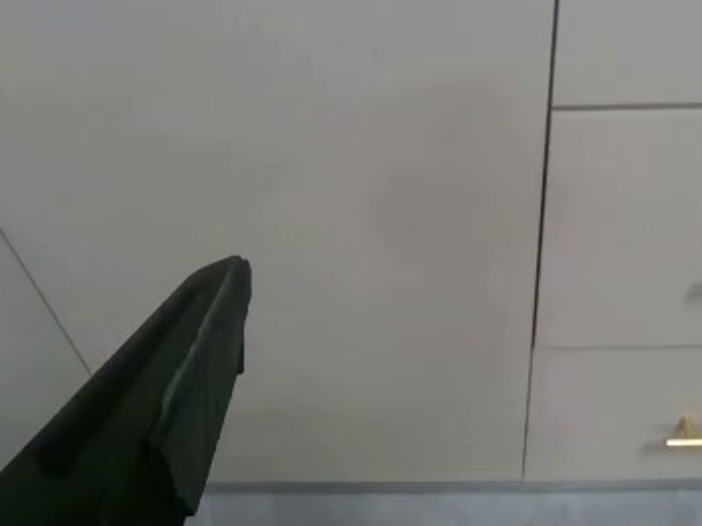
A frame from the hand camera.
**Question:** what is distance of pixel (289,93) to the camera
**Answer:** Somewhere near 16.1 in.

**Question:** Is it the case that pixel (265,295) is closer to the camera than pixel (630,198)? Write 1 for yes and 0 for no.
**Answer:** 0

**Question:** Tell me the distance from the viewpoint to pixel (646,279).
**Answer:** Estimated at 18.4 in.

**Question:** Tell me how far into the scene pixel (91,95) sits, measured from the camera.
**Answer:** I'd say 17.0 in.

**Question:** How much distance separates the camera from pixel (505,327)?
**Answer:** Estimated at 20.5 in.

**Question:** how far is it pixel (630,198) to pixel (505,327)
**Answer:** About 5.9 in, straight-line.

**Question:** How far is pixel (87,260) from where the picture was taken?
**Answer:** Maybe 21.0 in.

